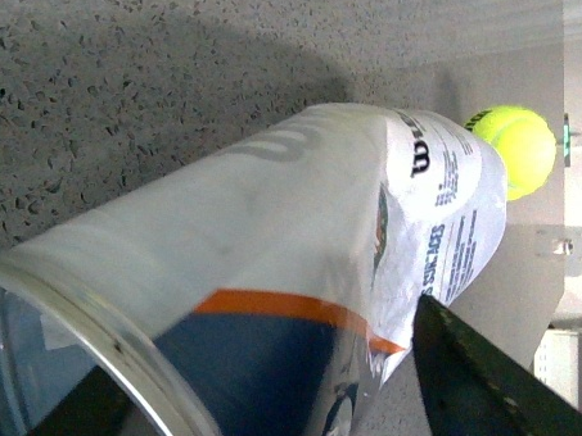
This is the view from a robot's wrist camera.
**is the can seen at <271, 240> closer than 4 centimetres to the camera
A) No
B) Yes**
A) No

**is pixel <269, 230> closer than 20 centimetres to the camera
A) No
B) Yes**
B) Yes

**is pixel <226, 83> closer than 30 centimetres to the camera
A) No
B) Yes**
B) Yes

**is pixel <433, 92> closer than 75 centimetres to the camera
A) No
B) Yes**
B) Yes

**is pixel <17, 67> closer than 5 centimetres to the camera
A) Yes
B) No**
B) No

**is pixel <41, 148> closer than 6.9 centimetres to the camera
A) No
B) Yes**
A) No

